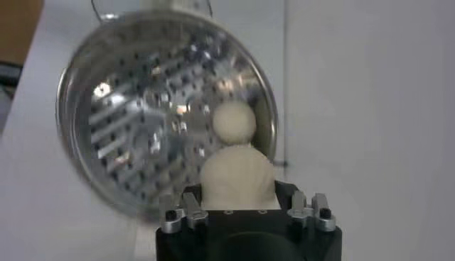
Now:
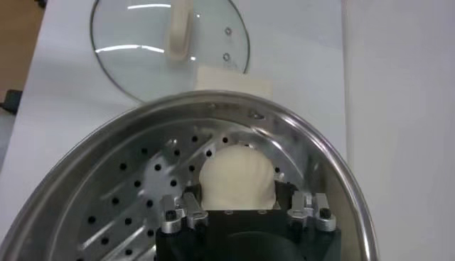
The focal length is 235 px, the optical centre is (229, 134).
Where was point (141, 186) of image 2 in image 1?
[133, 77]
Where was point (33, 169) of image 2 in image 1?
[43, 85]
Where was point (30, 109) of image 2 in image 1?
[41, 42]
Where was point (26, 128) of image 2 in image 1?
[38, 55]
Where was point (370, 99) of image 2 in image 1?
[301, 65]
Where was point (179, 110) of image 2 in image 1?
[161, 25]
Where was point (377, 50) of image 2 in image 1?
[306, 30]
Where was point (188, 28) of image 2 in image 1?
out of view
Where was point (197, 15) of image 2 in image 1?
out of view
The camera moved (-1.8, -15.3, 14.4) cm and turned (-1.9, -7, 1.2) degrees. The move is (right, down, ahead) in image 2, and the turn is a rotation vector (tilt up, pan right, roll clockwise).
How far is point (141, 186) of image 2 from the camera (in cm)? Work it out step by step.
Same point in image 1: (133, 77)
Lens distortion: small
Corrected for the turn = (133, 77) rotated by (1.9, 7, -1.2) degrees = (163, 73)
Disparity in y = 73 - 186 = -113 px
Pixels from centre = 73 - 134 = -61 px
Depth = (focal length · move down - pixels from centre · move ahead) / disparity = (235 · (-15.3) - (-61) · 14.4) / (-113) = (-3595.5 - (-878.4)) / (-113) = -2717.1 / (-113) = 24.0 cm
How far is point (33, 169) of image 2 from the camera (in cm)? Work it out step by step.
Same point in image 1: (43, 85)
Lens distortion: small
Corrected for the turn = (43, 85) rotated by (1.9, 7, -1.2) degrees = (84, 85)
Disparity in y = 85 - 169 = -84 px
Pixels from centre = 85 - 134 = -49 px
Depth = (focal length · move down - pixels from centre · move ahead) / disparity = (235 · (-15.3) - (-49) · 14.4) / (-84) = (-3595.5 - (-705.6)) / (-84) = -2889.9 / (-84) = 34.4 cm
